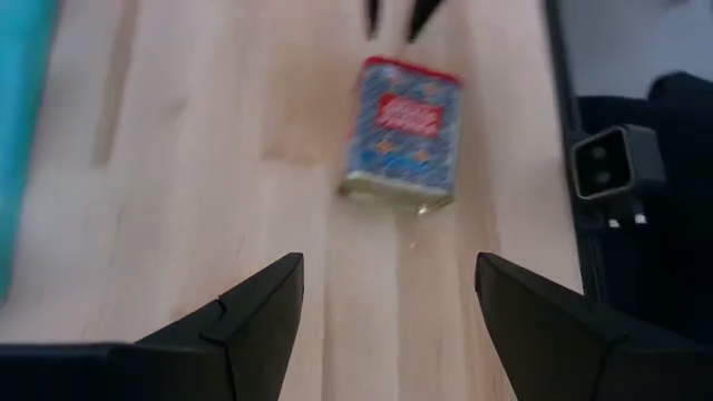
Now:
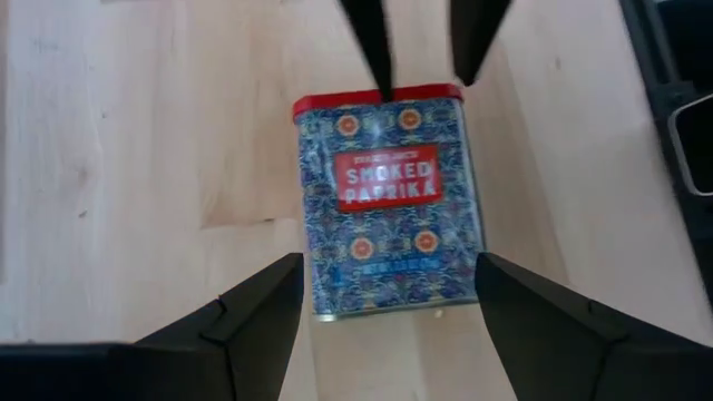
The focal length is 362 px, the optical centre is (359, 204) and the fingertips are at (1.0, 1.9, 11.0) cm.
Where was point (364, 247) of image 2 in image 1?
[385, 148]
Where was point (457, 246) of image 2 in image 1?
[438, 164]
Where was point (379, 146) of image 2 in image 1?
[409, 97]
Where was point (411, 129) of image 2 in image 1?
[429, 94]
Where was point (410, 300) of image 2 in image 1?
[405, 181]
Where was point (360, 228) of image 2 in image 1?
[385, 137]
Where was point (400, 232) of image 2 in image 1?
[407, 146]
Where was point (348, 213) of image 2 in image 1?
[380, 127]
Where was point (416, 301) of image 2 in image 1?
[408, 182]
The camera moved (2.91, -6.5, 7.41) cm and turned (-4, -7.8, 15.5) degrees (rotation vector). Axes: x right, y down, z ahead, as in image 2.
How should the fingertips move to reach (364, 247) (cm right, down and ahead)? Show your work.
In image 1: (385, 148)
Lens distortion: small
With the camera's turn undone = (385, 148) rotated by (4, 7.8, -15.5) degrees = (415, 109)
Disparity in y = 109 - 247 = -138 px
Pixels from centre = 109 - 204 = -95 px
Depth = (focal length · move down - pixels from centre · move ahead) / disparity = (362 · (-6.5) - (-95) · 7.41) / (-138) = (-2353 - (-703.95)) / (-138) = -1649.05 / (-138) = 11.9 cm
Right of the camera = (x - centre x) · depth / focal length = (364 - 359) · 11.9 / 362 = 0.2 cm
Down from the camera = (y - centre y) · depth / focal length = (247 - 204) · 11.9 / 362 = 1.4 cm
From the fingertips = (right, down, depth) - fingertips = (0.2, 1.4, 11.9) - (1.0, 1.9, 11.0) = (-0.8, -0.5, 0.9) cm
Between the fingers? maybe
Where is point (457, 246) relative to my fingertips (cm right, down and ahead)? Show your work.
In image 1: (438, 164)
Lens distortion: small
With the camera's turn undone = (438, 164) rotated by (4, 7.8, -15.5) degrees = (474, 109)
Disparity in y = 109 - 246 = -137 px
Pixels from centre = 109 - 204 = -95 px
Depth = (focal length · move down - pixels from centre · move ahead) / disparity = (362 · (-6.5) - (-95) · 7.41) / (-137) = (-2353 - (-703.95)) / (-137) = -1649.05 / (-137) = 12.0 cm
Right of the camera = (x - centre x) · depth / focal length = (457 - 359) · 12.0 / 362 = 3.2 cm
Down from the camera = (y - centre y) · depth / focal length = (246 - 204) · 12.0 / 362 = 1.4 cm
From the fingertips = (right, down, depth) - fingertips = (3.2, 1.4, 12.0) - (1.0, 1.9, 11.0) = (2.2, -0.5, 1.0) cm
Between the fingers? maybe
